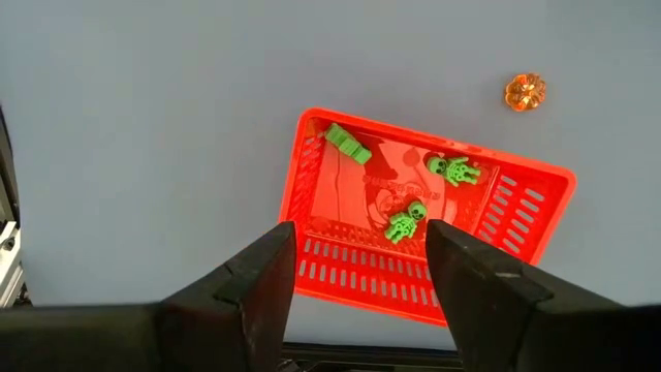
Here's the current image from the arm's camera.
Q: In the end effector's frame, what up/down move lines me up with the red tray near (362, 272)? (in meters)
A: 0.080 m down.
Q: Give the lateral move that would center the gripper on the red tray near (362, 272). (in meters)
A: 0.011 m to the right.
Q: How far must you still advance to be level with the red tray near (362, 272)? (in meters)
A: 0.098 m.
